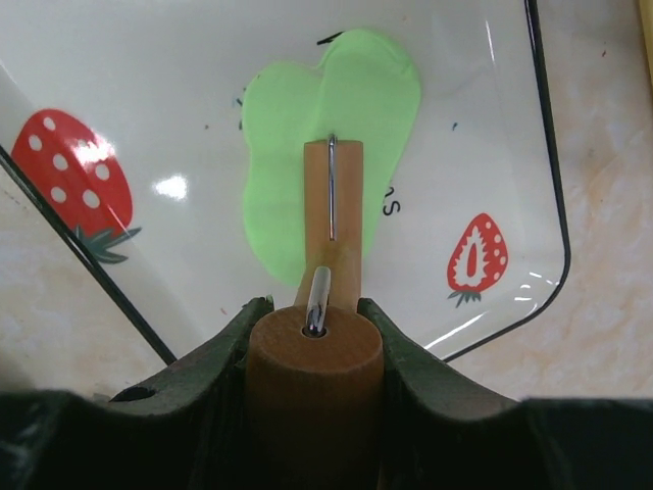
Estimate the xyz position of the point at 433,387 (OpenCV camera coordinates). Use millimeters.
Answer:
(19, 25, 78)

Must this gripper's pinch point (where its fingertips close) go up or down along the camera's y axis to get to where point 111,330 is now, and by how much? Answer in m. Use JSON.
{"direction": "down", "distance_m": 0.030}

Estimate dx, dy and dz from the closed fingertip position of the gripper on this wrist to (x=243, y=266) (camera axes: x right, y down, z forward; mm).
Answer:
(-45, -8, 114)

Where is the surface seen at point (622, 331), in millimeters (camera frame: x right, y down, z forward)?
(259, 75, 382)

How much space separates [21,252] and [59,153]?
6.0 centimetres

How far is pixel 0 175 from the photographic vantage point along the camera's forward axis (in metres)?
0.21

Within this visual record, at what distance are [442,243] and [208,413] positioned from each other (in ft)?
0.80

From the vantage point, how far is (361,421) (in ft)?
0.31

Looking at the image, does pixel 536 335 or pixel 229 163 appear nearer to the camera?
pixel 229 163

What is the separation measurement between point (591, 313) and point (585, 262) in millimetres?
56

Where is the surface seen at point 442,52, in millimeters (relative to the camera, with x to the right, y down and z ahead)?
(62, -103, 237)

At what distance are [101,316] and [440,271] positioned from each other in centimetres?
21.5

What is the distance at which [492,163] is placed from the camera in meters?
0.27

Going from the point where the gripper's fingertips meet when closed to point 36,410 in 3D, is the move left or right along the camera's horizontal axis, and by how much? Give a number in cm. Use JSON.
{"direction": "left", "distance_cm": 1.8}

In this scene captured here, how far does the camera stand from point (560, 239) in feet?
1.04

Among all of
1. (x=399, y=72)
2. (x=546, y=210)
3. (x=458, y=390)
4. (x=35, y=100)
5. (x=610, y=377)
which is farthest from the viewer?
(x=610, y=377)

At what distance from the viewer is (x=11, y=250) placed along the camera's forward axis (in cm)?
22.9

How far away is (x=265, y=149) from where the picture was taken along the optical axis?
23.6cm

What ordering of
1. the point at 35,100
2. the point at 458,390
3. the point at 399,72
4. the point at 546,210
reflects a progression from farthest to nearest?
1. the point at 546,210
2. the point at 399,72
3. the point at 35,100
4. the point at 458,390

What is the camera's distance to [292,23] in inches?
8.39

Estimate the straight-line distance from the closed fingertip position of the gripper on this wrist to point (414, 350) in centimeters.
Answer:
5.5

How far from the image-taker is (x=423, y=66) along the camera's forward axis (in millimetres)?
238

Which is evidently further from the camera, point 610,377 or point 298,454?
point 610,377

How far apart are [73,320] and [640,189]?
0.39m

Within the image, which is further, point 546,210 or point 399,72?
point 546,210

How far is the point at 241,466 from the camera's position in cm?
9.5

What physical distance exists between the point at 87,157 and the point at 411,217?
183 millimetres
